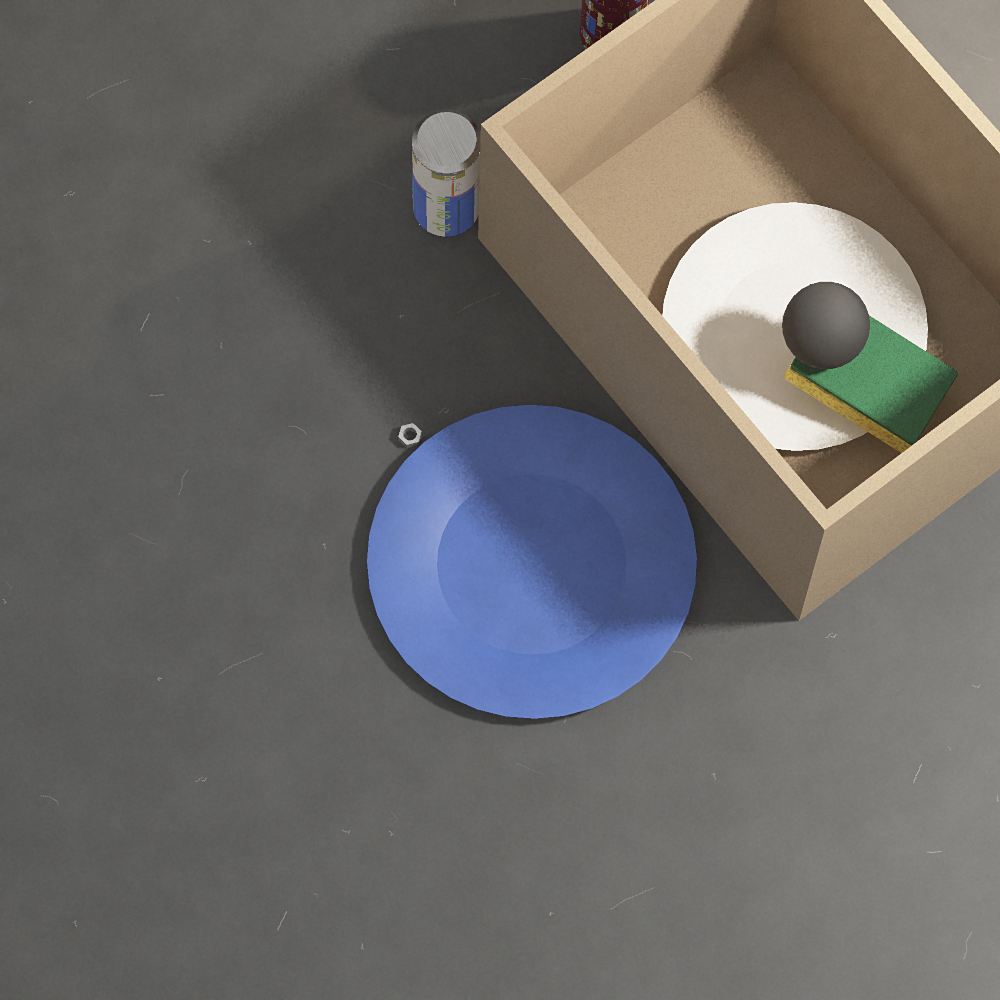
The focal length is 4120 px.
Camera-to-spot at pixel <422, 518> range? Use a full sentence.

The picture puts the spot at pixel <422, 518> at a depth of 10.4 ft.

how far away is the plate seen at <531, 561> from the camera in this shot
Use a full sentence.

Looking through the camera, the plate seen at <531, 561> is about 10.4 ft away.

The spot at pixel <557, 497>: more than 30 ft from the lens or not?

no

